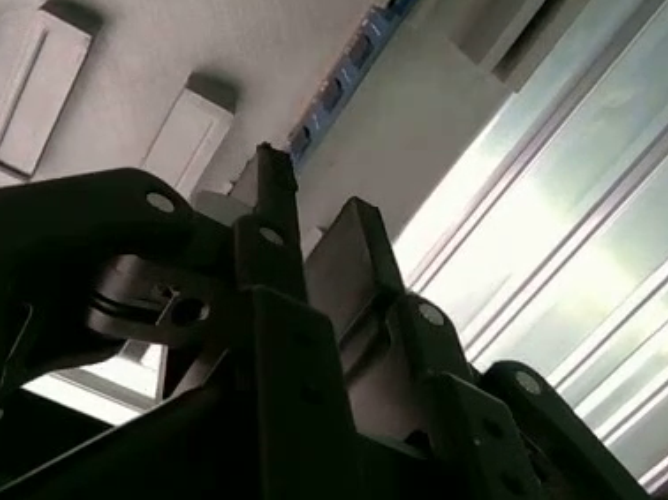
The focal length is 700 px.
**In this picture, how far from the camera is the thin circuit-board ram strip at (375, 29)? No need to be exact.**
around 0.20 m

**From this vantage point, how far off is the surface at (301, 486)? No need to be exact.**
around 0.07 m

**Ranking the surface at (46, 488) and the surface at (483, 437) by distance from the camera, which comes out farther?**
the surface at (483, 437)

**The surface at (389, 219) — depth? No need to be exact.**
around 0.25 m

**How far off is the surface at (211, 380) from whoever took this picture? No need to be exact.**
around 0.10 m

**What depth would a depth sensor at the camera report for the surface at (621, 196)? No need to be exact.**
around 0.26 m

